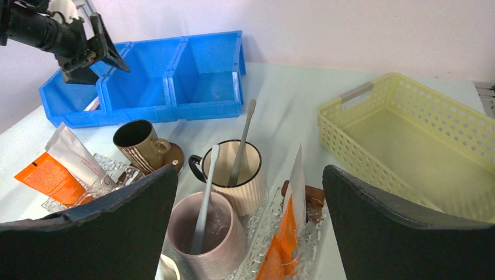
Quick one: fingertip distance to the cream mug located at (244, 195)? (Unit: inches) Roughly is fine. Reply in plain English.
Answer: It's 9 inches.
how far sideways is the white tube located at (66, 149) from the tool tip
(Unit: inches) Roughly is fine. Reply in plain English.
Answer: 9 inches left or so.
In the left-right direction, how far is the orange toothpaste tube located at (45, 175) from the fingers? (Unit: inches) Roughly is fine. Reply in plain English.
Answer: 10 inches left, more or less.
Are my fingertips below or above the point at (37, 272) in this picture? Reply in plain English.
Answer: The fingertips appear above the point at (37, 272) in the picture.
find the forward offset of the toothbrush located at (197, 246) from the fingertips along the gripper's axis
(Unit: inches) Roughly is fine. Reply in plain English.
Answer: 1 inch along the approach axis.
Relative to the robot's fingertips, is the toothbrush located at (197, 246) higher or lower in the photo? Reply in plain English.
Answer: The toothbrush located at (197, 246) is lower in the photo.
